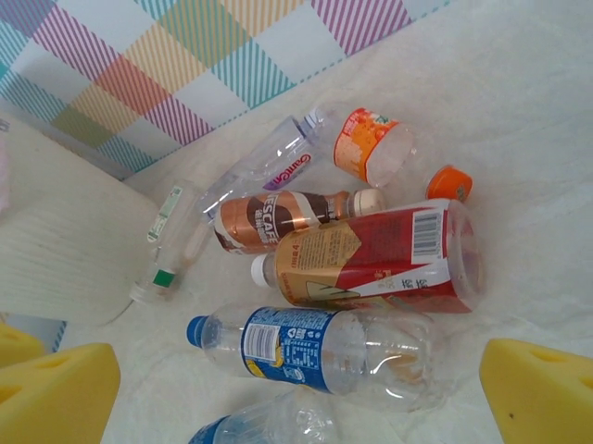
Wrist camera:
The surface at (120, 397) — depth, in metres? I'd say 0.451 m.
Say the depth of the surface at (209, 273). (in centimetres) Depth: 44.2 cm.
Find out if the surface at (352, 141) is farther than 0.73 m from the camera Nope
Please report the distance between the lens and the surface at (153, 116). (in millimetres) Its depth is about 613 mm.
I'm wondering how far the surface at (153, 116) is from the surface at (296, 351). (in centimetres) They're about 51.3 cm apart.
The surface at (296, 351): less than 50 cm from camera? Yep
